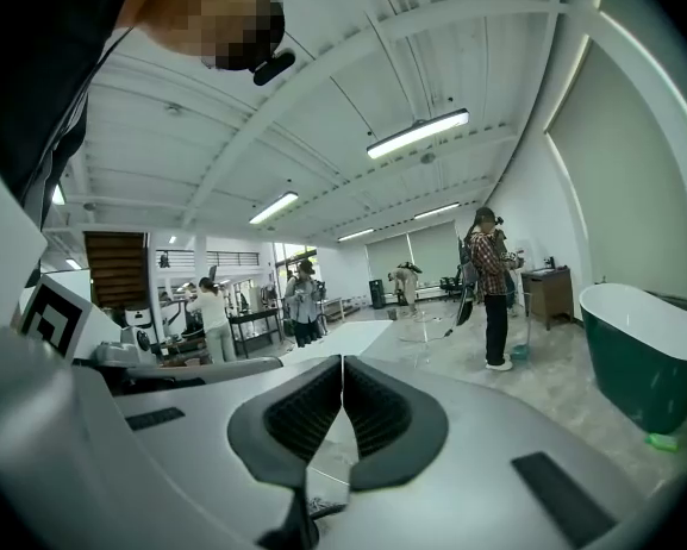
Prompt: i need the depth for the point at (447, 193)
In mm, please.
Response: 3788 mm

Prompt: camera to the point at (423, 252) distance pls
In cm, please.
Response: 479 cm

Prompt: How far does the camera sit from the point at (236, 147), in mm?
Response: 1500 mm

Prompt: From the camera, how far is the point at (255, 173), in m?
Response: 2.22 m

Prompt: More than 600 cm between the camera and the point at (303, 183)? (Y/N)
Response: N

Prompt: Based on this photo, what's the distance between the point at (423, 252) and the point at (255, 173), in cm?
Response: 444 cm

